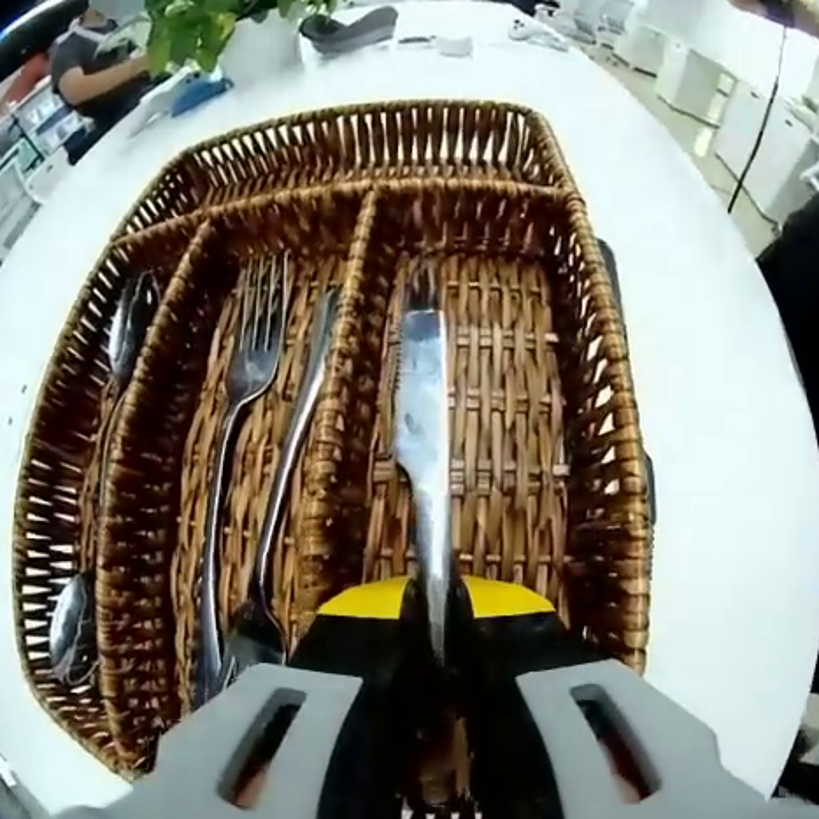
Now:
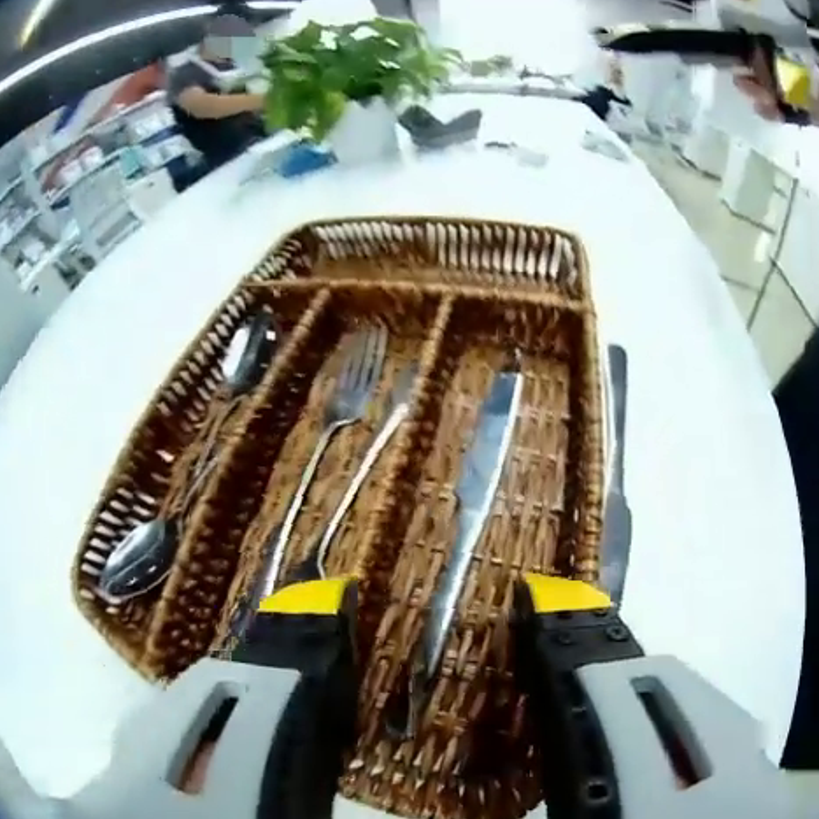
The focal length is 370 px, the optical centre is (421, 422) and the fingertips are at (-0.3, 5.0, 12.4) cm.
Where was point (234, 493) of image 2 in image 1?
[135, 530]
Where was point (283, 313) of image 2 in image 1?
[162, 266]
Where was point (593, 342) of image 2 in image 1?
[590, 236]
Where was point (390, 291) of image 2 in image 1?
[288, 203]
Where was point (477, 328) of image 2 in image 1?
[416, 233]
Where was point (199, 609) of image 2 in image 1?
[152, 682]
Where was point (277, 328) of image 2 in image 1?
[157, 287]
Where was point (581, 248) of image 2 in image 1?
[543, 124]
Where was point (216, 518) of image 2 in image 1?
[122, 564]
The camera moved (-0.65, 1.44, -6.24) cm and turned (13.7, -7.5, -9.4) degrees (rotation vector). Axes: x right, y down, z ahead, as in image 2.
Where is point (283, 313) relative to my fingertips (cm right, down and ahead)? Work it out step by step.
In image 1: (162, 266)
Lens distortion: too large to triangulate
Estimated depth ~ 26.1 cm
Right of the camera ~ -10.6 cm
Down from the camera ~ -8.4 cm
From the fingertips = (right, down, depth) - fingertips = (-10.6, -8.4, 26.1) - (-0.3, 5.0, 12.4) = (-10.3, -13.4, 13.7) cm
Between the fingers? no
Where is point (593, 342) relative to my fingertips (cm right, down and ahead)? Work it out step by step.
In image 1: (590, 236)
Lens distortion: too large to triangulate
Estimated depth ~ 17.6 cm
Right of the camera ~ 9.0 cm
Down from the camera ~ -4.2 cm
From the fingertips = (right, down, depth) - fingertips = (9.0, -4.2, 17.6) - (-0.3, 5.0, 12.4) = (9.3, -9.2, 5.2) cm
Between the fingers? no
